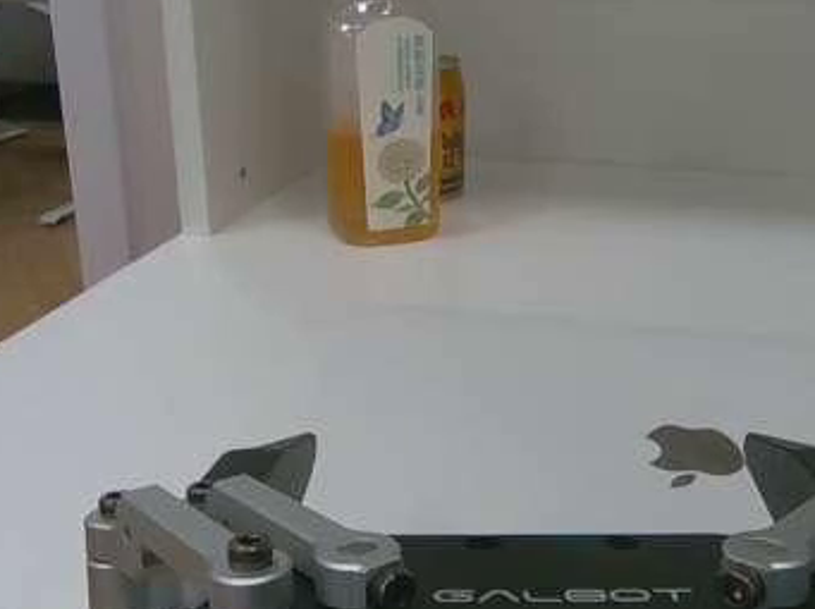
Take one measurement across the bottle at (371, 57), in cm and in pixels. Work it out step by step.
Physical size ≈ 5.9 cm
Endpoints: (328, 57), (436, 57)
Size in pixels = 436 - 328 = 108 px
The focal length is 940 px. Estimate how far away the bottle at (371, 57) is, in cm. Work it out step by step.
Distance from the camera = focal length * physical size / size in pixels = 940 * 5.9 / 108 = 51.4 cm
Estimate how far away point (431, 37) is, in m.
0.51
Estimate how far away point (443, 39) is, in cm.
72.8
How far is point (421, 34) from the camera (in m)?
0.51
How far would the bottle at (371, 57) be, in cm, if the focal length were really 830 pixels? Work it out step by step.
Distance from the camera = focal length * physical size / size in pixels = 830 * 5.9 / 108 = 45.3 cm
